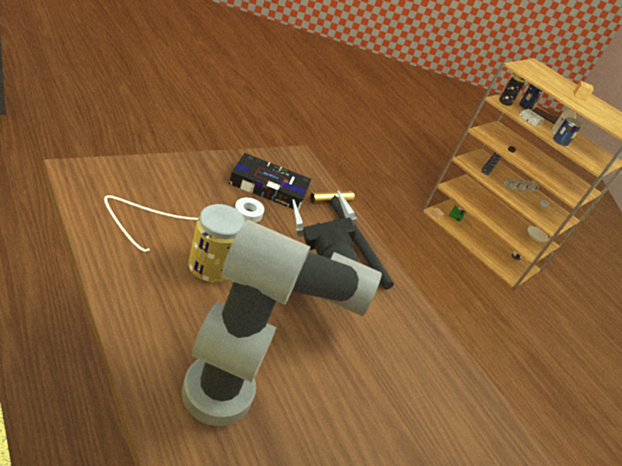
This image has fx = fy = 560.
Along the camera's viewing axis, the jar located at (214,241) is 0.99 m out.
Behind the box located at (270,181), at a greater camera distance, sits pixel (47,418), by 0.37 m.
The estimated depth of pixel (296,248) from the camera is 0.74 m.
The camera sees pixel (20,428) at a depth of 1.62 m.
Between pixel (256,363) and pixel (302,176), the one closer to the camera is pixel (256,363).
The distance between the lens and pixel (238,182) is 1.29 m.
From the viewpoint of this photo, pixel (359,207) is 2.93 m away.
